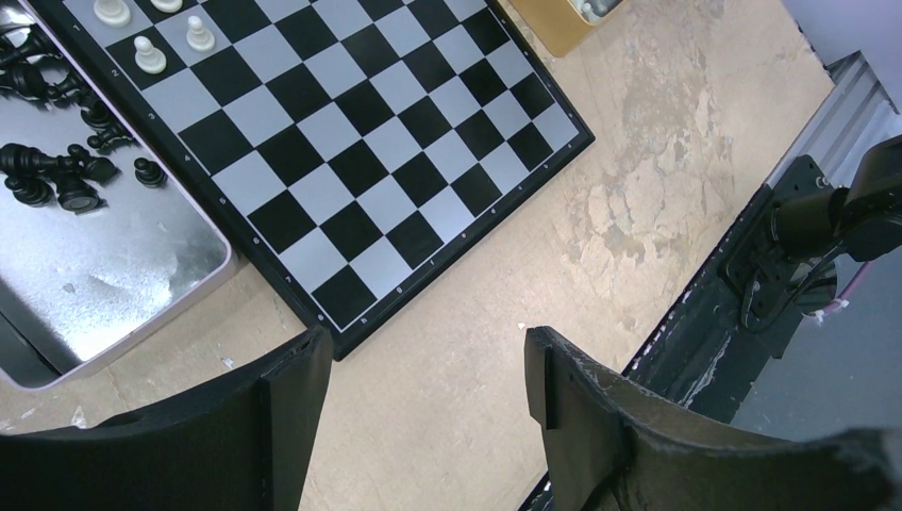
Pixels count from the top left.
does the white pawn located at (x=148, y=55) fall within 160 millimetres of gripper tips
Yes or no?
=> No
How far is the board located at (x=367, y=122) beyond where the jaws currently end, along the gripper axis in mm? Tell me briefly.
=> Looks like 209 millimetres.
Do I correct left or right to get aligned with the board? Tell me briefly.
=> Left, I think.
